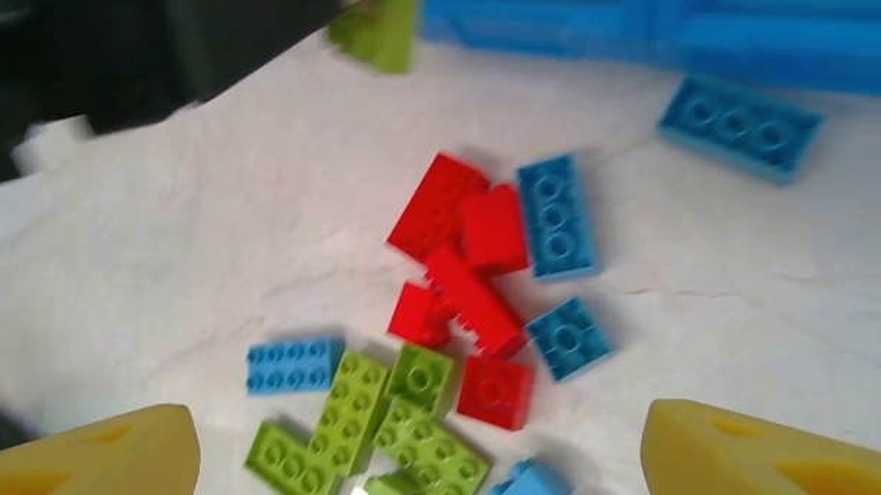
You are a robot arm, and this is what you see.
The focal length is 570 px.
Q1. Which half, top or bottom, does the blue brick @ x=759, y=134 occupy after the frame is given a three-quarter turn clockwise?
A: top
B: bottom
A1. A

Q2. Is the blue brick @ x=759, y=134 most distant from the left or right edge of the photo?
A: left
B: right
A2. A

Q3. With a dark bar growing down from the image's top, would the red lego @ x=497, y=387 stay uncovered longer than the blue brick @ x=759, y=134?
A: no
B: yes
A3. B

